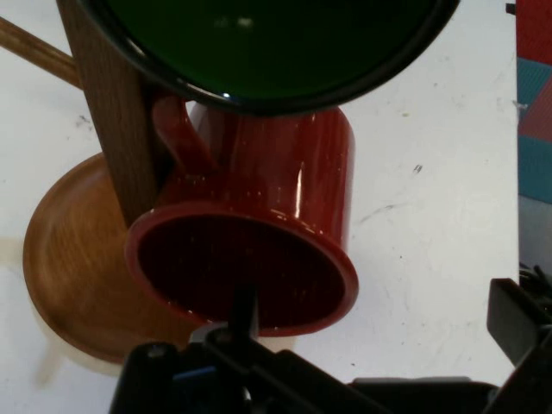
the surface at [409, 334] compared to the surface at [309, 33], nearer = The surface at [309, 33]
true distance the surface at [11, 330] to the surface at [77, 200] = 8.2 cm
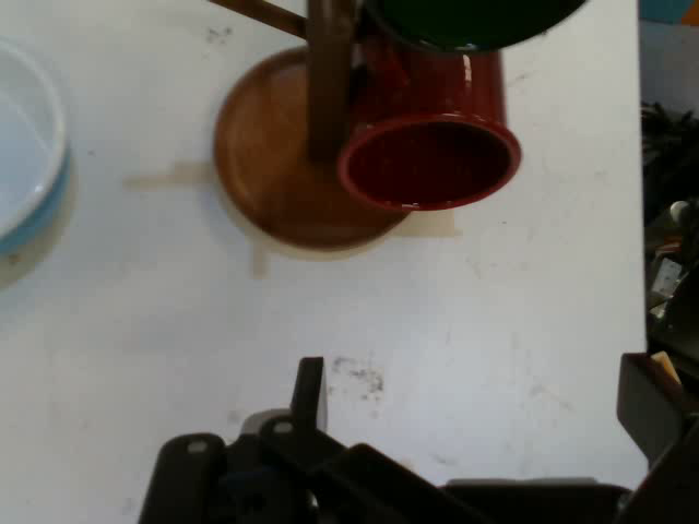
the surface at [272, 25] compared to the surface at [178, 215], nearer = The surface at [272, 25]
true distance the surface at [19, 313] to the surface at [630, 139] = 42.7 cm
